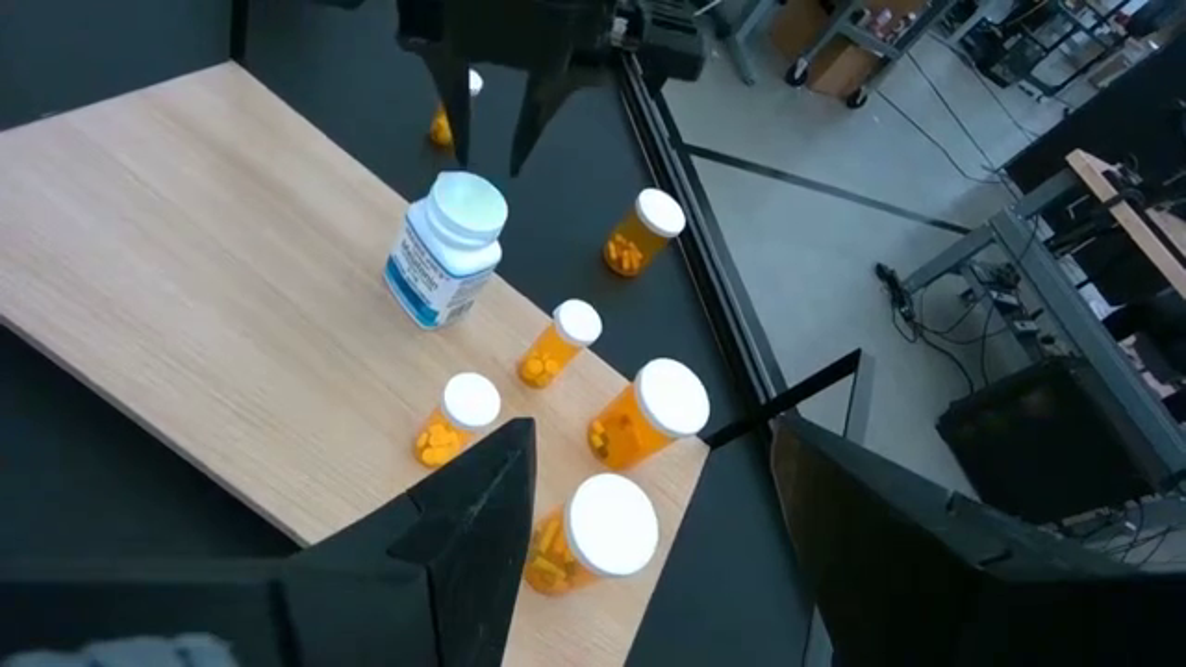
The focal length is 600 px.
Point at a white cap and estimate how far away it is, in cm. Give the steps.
Pixel: (612, 519)
Opposite edges: (612, 475), (612, 577)
Span in the image = 577 - 475 = 102 px
True span ≈ 4.4 cm
Depth = focal length · true span / span in the image = 600 · 4.4 / 102 = 25.9 cm
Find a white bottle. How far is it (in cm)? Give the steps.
Pixel: (447, 251)
Opposite edges: (403, 228), (491, 272)
Span in the image = √((491 - 403)² + (272 - 228)²) = 98 px
True span ≈ 4.9 cm
Depth = focal length · true span / span in the image = 600 · 4.9 / 98 = 30.0 cm
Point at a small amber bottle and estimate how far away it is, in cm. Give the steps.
Pixel: (653, 223)
Opposite edges: (608, 265), (673, 199)
Span in the image = √((673 - 608)² + (265 - 199)²) = 93 px
True span ≈ 7.8 cm
Depth = focal length · true span / span in the image = 600 · 7.8 / 93 = 50.3 cm
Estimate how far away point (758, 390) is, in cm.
51.2
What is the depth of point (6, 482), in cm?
25.8
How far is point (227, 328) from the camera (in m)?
0.291
